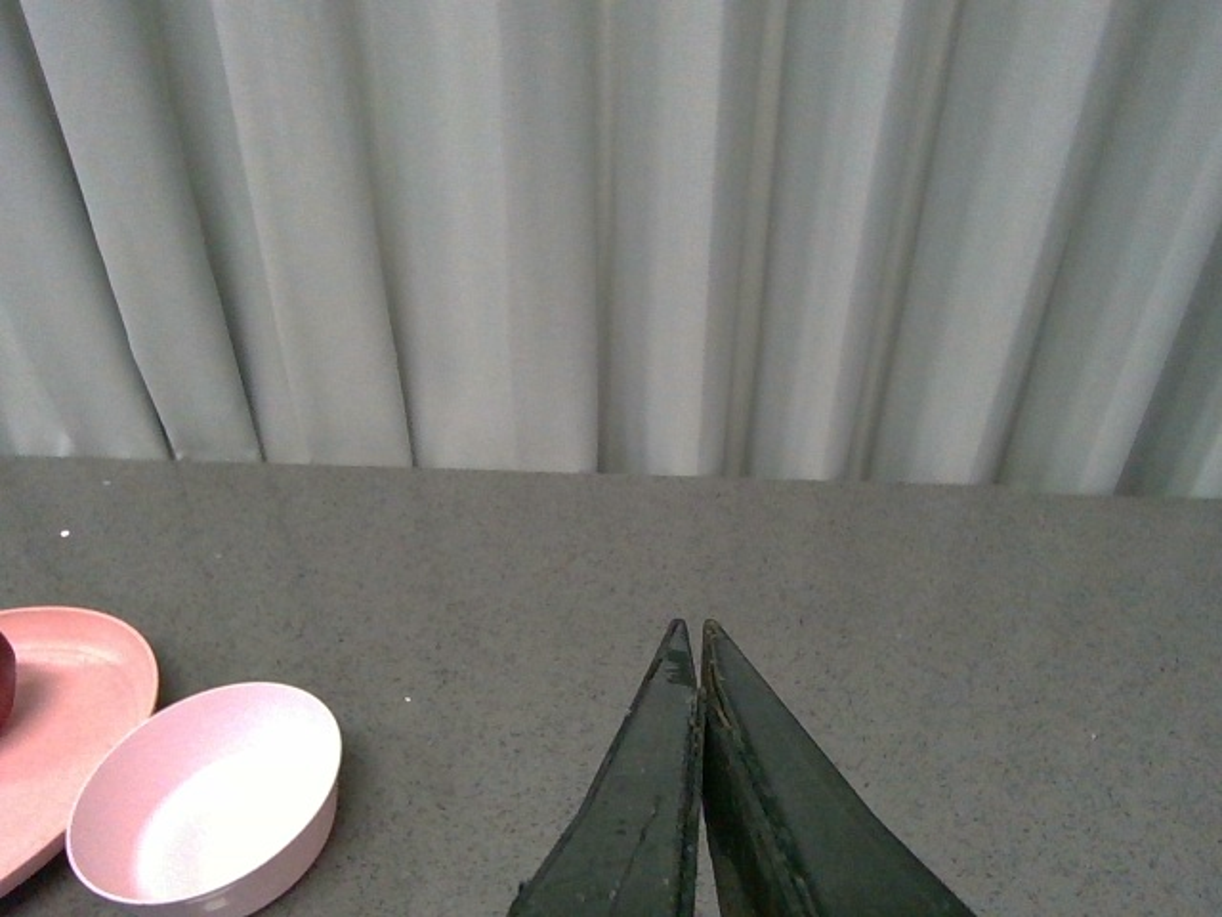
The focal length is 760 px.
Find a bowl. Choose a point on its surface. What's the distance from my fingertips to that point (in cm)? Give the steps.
Where the fingertips would meet: pixel (671, 639), depth ≈ 10.0 cm
Bowl: pixel (207, 795), depth ≈ 39.2 cm
Forward = object depth - fingertip depth = 39.2 - 10.0 = 29.2 cm
Right of the fingertips ≈ -21.9 cm
Down from the fingertips ≈ 14.8 cm
Distance = √(forward² + right² + down²) = √(29.2² + (-21.9)² + 14.8²) = 39.4 cm
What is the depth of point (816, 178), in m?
0.598
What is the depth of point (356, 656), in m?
0.498
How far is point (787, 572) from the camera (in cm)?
58.2
